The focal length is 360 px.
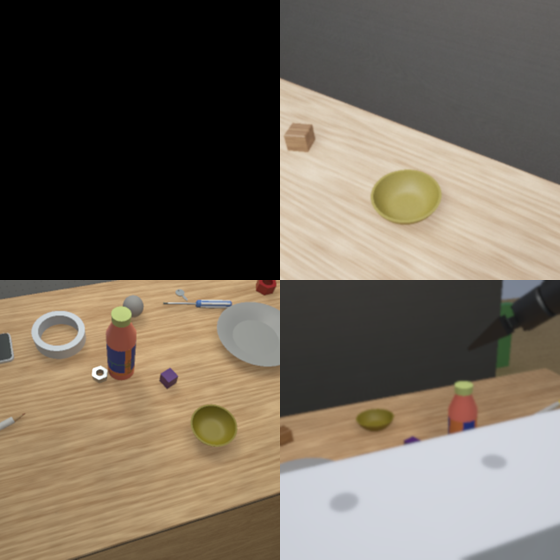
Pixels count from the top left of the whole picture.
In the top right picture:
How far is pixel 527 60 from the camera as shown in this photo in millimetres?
667

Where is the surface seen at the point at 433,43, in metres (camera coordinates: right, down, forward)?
(0.030, -0.203, 0.760)

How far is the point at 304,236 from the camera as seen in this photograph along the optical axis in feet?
1.303

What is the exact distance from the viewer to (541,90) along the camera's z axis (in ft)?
2.245

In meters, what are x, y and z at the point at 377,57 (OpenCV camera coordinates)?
(-0.101, -0.198, 0.869)

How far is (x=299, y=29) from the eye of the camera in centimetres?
96.3

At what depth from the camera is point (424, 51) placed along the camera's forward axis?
78.4cm

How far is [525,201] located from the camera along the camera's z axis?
1.419 feet

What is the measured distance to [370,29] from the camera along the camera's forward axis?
833 millimetres

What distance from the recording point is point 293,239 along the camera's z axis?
39.4cm
